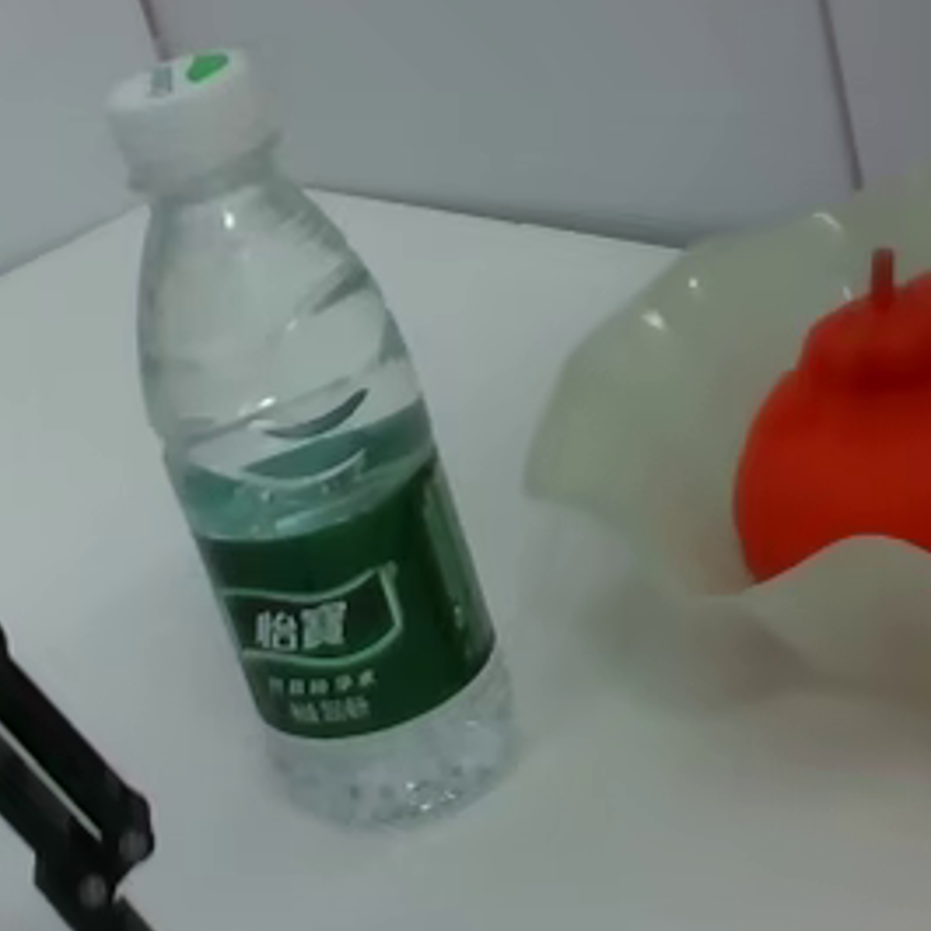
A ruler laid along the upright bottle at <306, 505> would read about 17.9 cm.
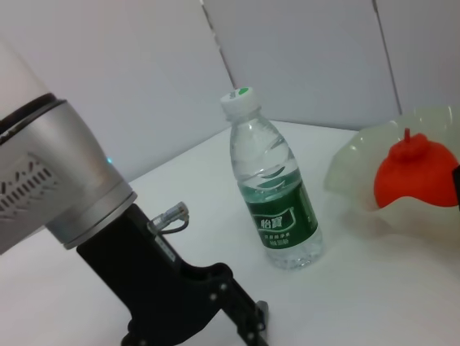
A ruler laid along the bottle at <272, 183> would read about 17.9 cm.
